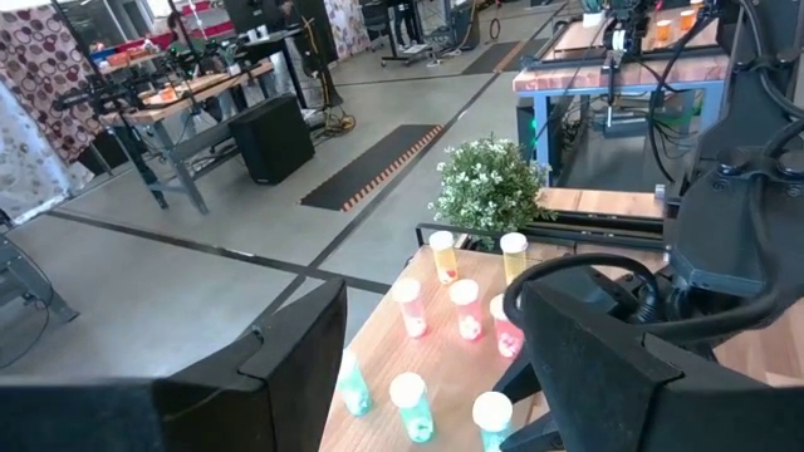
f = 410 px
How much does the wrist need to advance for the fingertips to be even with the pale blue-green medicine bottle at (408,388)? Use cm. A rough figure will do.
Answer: 16
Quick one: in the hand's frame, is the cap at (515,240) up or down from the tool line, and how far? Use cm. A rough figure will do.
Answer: down 11
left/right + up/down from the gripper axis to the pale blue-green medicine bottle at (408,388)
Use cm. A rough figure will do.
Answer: left 1, down 17
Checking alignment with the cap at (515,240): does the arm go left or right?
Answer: right
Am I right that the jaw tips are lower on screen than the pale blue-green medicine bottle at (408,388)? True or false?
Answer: False.
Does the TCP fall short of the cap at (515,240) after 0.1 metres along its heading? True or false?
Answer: True.
